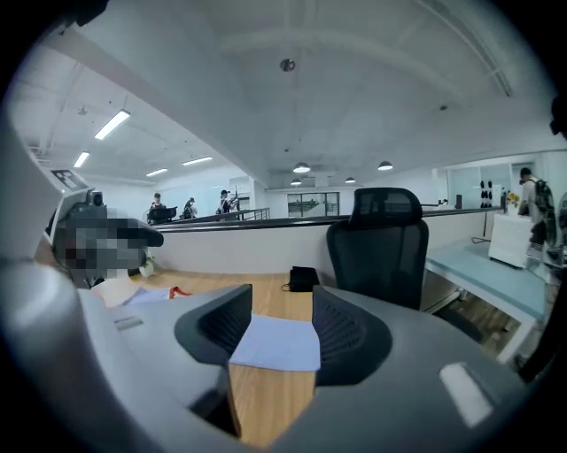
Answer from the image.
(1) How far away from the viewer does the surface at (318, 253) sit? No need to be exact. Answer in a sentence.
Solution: As far as I can tell, the surface at (318, 253) is 64 cm from the camera.
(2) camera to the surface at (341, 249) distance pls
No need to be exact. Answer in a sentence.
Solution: The range from the camera to the surface at (341, 249) is 52 cm.
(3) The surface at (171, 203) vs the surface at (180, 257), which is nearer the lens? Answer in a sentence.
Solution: Of the surface at (171, 203) and the surface at (180, 257), the one in front from the camera's view is the surface at (180, 257).
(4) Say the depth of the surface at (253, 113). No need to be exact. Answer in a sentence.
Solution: The estimated depth of the surface at (253, 113) from the camera is 282 cm.
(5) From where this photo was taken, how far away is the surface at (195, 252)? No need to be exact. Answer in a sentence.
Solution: The surface at (195, 252) sits 64 cm from the camera.
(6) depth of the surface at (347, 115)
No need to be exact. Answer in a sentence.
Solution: Along the camera's viewing axis, the surface at (347, 115) is 289 cm out.
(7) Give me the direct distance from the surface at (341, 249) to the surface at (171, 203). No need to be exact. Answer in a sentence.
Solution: A string stretched from the surface at (341, 249) to the surface at (171, 203) would measure 668 cm.
